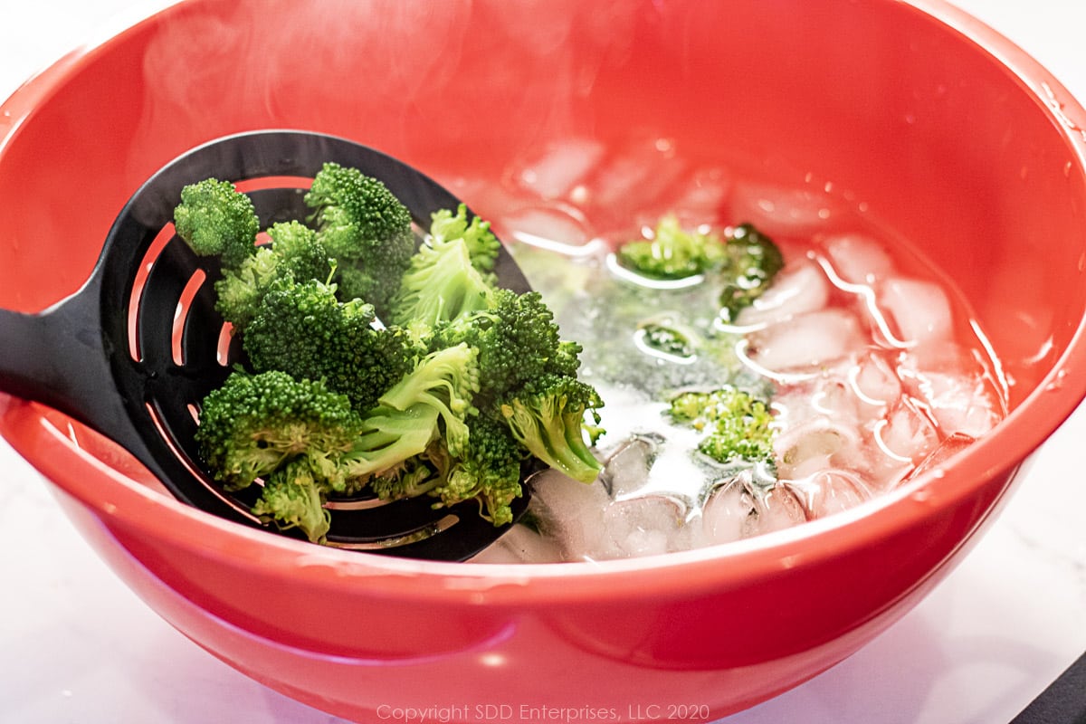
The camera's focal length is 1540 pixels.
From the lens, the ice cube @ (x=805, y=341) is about 0.472 m away.
